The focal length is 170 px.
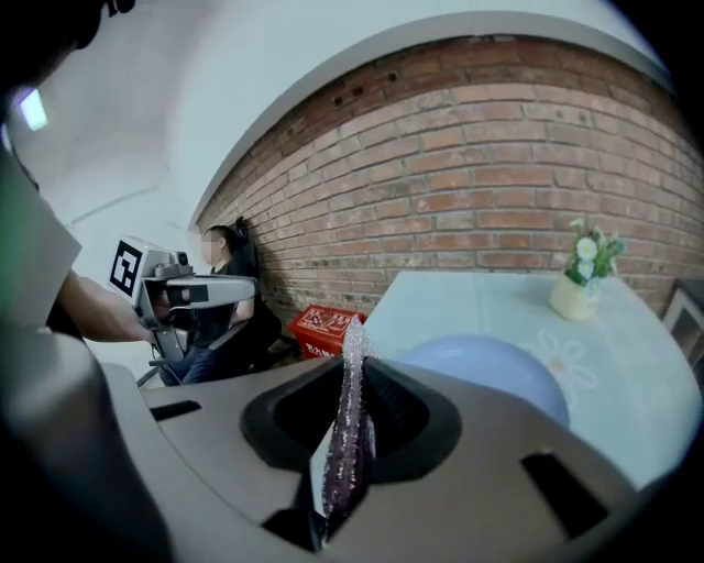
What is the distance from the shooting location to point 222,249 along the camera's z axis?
2.762 feet

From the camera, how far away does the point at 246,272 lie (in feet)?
2.693

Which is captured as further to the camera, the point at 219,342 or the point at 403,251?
the point at 219,342

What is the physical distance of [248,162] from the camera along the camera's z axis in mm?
717

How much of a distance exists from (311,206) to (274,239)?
1.182 feet

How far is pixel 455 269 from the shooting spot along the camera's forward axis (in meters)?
0.484

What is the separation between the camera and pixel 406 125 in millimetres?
364

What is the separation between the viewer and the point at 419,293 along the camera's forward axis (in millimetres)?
434

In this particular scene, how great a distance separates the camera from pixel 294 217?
2.385 ft

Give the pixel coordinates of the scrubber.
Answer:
(350,423)

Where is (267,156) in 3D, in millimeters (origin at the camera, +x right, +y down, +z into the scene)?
(-408, -577, 640)

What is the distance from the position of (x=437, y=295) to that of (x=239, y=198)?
47.69 inches

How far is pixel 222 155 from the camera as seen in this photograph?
1.914ft

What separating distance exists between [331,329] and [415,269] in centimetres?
43.7

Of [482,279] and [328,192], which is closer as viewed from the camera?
[482,279]

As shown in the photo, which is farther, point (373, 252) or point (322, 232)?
point (322, 232)

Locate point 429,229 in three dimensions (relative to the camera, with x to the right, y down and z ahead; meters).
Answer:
(0.232, -0.149, 0.475)

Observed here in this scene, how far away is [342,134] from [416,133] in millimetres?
243
